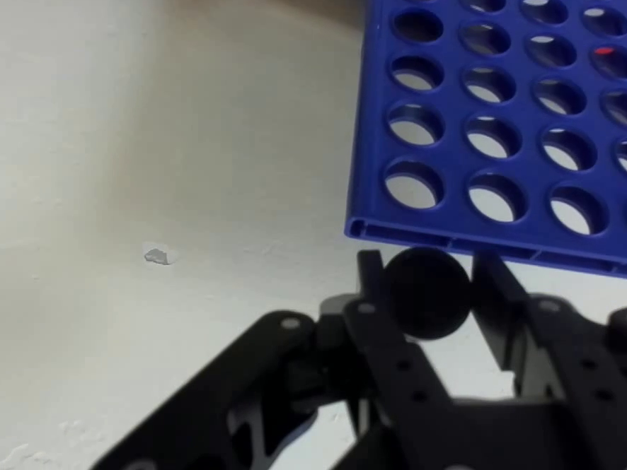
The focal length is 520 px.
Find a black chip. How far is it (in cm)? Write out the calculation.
Location: (426, 302)
Opposite edges: (427, 247), (427, 340)
Size in pixels = 340 - 247 = 93 px
Physical size ≈ 3.0 cm
Depth = focal length · physical size / size in pixels = 520 · 3.0 / 93 = 16.8 cm
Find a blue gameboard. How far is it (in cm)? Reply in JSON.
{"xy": [596, 126], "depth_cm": 23.1}
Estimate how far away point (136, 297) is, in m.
0.276
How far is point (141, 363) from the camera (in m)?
0.262
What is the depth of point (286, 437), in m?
0.115
